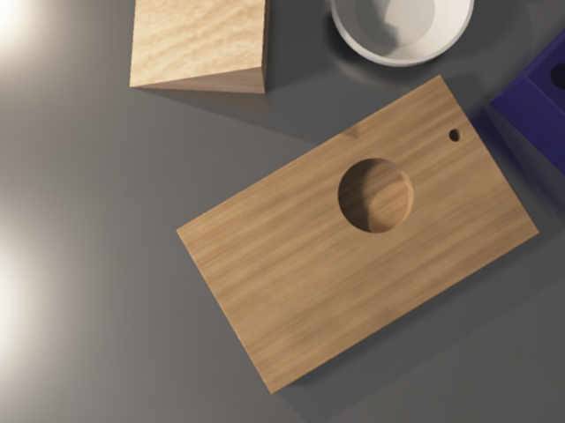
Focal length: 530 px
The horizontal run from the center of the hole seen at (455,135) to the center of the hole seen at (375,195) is 2.3 inches.
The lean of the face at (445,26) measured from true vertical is 52°.
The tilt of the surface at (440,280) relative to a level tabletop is 0°.
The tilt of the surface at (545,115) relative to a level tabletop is 90°.
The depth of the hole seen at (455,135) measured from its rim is 0.3 inches.
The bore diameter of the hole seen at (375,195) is 1.7 inches.
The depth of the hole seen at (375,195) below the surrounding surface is 0.5 inches.
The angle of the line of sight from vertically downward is 4°.
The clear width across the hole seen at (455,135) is 0.3 inches.
